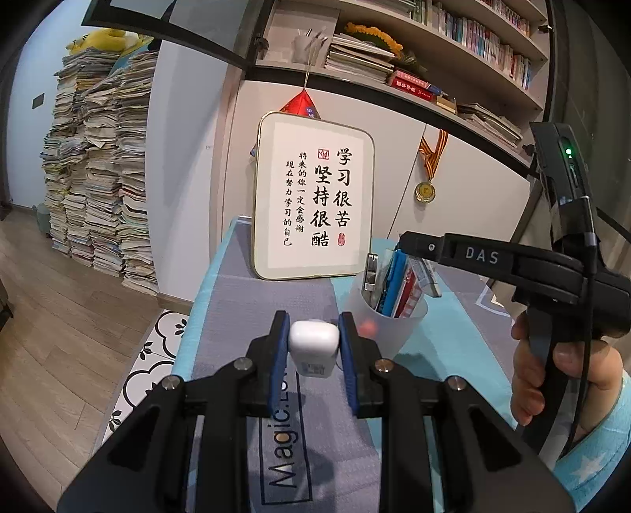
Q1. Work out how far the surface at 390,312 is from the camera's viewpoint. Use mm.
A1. around 233 millimetres

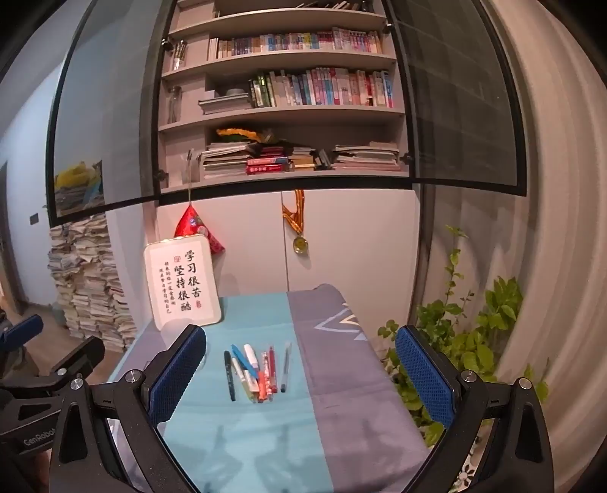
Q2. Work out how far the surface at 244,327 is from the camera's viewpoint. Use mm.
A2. around 557 millimetres

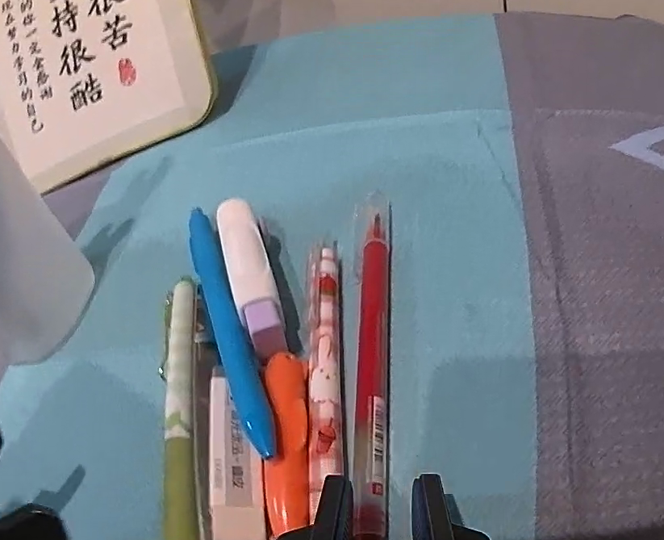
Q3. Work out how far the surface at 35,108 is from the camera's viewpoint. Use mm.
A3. around 320 millimetres

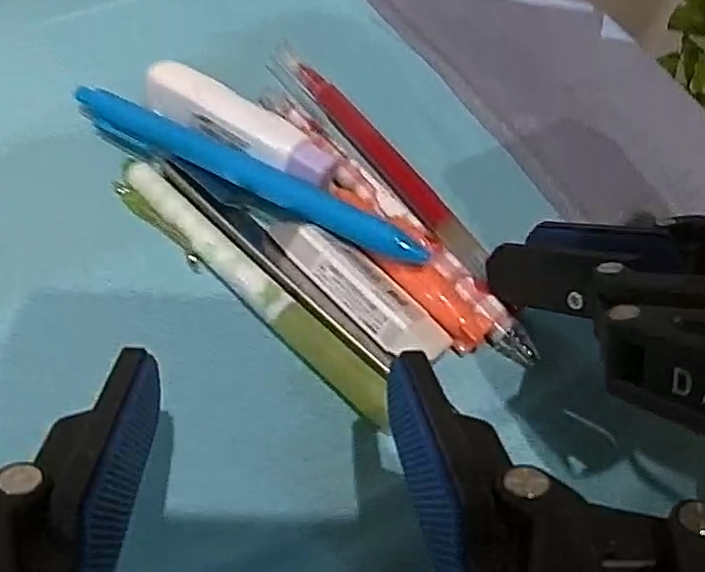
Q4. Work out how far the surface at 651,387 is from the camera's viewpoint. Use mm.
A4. around 107 millimetres

